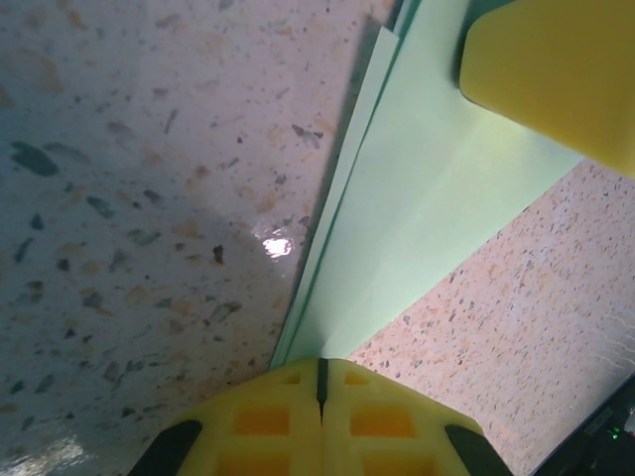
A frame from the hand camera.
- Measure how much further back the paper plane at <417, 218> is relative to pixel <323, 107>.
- 2.6 cm
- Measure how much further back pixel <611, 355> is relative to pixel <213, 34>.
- 23.7 cm
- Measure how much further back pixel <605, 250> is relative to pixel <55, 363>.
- 13.1 cm
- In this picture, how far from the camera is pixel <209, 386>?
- 7.7 cm
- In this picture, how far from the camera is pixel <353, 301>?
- 9.3 cm
